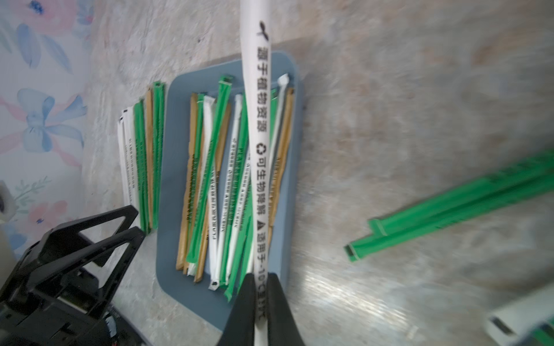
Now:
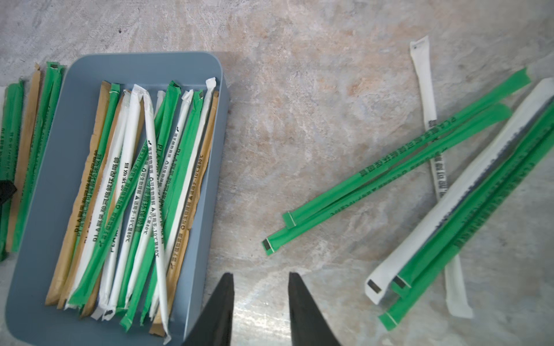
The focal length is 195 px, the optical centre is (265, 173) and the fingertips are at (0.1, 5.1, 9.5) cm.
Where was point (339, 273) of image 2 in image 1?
[445, 296]
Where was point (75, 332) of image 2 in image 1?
[195, 294]
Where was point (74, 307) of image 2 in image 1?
[192, 275]
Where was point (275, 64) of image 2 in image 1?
[358, 41]
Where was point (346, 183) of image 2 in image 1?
[463, 190]
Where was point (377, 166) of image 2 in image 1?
[523, 169]
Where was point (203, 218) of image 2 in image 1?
[285, 218]
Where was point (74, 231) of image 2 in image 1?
[186, 219]
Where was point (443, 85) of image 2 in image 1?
out of view
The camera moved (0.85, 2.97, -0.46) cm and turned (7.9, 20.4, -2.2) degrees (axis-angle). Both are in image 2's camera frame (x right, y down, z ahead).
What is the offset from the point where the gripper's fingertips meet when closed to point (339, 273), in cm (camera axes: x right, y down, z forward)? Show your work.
In image 1: (445, 296)
Lens distortion: small
With the camera's turn undone = (445, 296) rotated by (-7.9, -20.4, 2.2) degrees = (350, 309)
Shift in y = 309 - 273 = 36 px
Pixels from centre = 309 - 173 = 136 px
Depth = (focal length * move down - pixels from centre * move ahead) / shift = (195 * 2.97 - 136 * (-0.46)) / 36 = (579.15 - (-62.56)) / 36 = 641.71 / 36 = 17.8 cm
Right of the camera: about 6.8 cm
Down from the camera: about 8.6 cm
From the fingertips = (right, down, depth) - fingertips = (6.8, 8.6, 17.8) - (0.1, 5.1, 9.5) = (6.7, 3.5, 8.3) cm
Is that point where the fingertips would close? no
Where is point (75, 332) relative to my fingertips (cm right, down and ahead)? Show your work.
In image 1: (195, 294)
Lens distortion: small
With the camera's turn undone = (195, 294) rotated by (-7.9, -20.4, 2.2) degrees = (76, 369)
Shift in y = 369 - 332 = 37 px
Pixels from centre = 369 - 173 = 196 px
Depth = (focal length * move down - pixels from centre * move ahead) / shift = (195 * 2.97 - 196 * (-0.46)) / 37 = (579.15 - (-90.16)) / 37 = 669.31 / 37 = 18.1 cm
Right of the camera: about -17.7 cm
Down from the camera: about 14.0 cm
From the fingertips = (right, down, depth) - fingertips = (-17.7, 14.0, 18.1) - (0.1, 5.1, 9.5) = (-17.8, 8.9, 8.6) cm
Is that point where the fingertips would close? no
